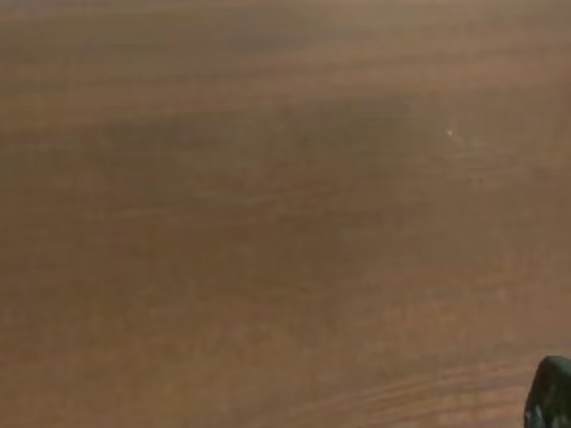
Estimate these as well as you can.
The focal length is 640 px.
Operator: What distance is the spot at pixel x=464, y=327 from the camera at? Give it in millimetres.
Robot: 452 mm or so.
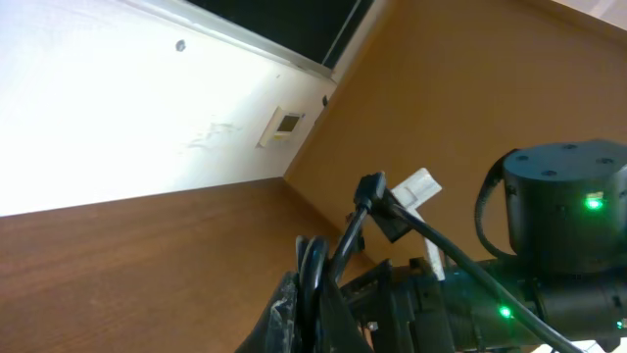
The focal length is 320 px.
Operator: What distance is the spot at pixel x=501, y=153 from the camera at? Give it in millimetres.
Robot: 806 mm or so.
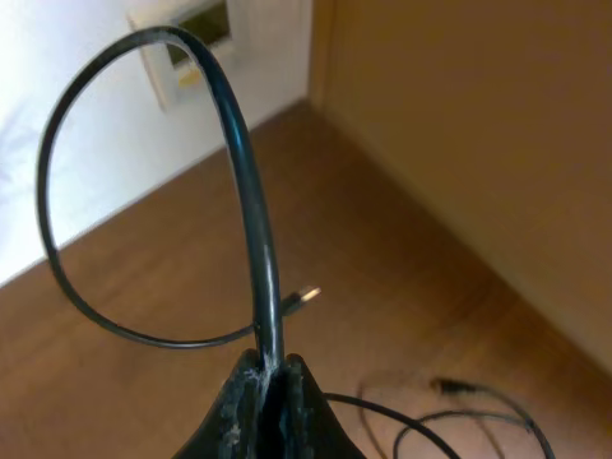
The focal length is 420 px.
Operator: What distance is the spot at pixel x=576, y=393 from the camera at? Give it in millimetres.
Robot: 509 mm or so.
